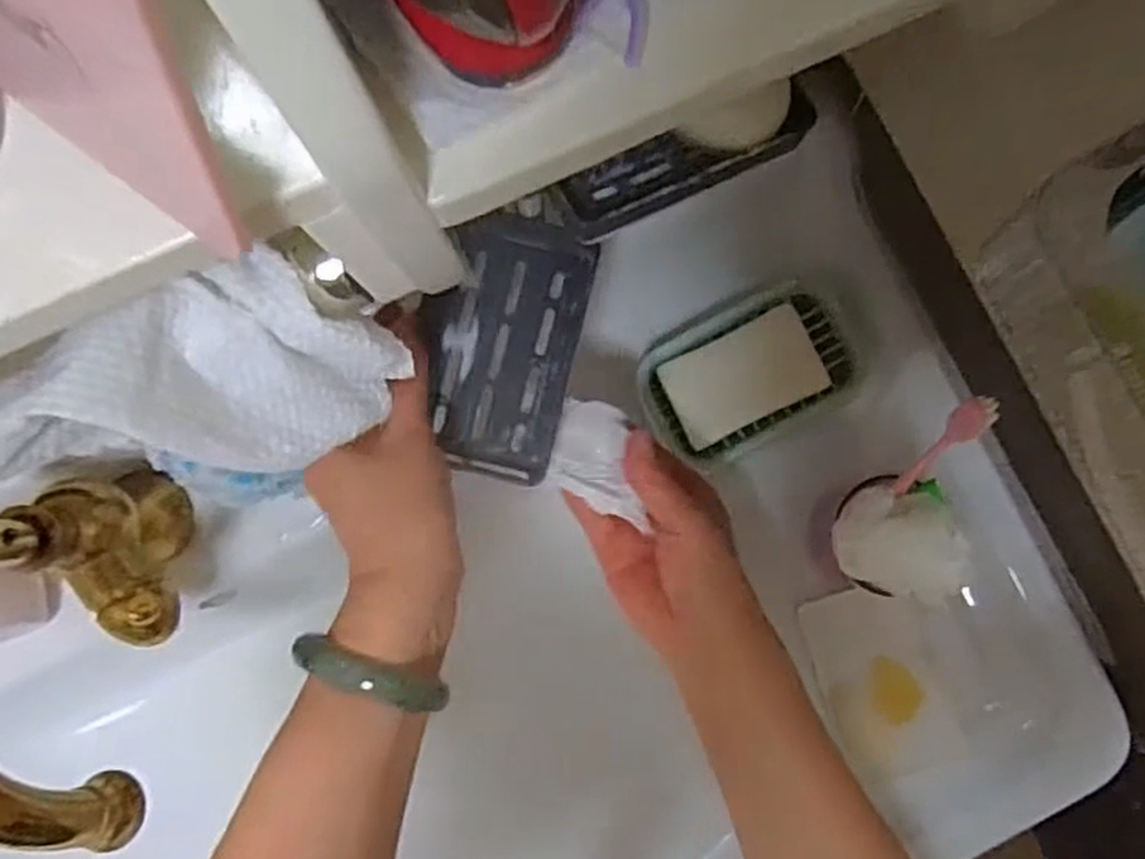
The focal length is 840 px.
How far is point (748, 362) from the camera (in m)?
0.523
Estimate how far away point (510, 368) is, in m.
0.417
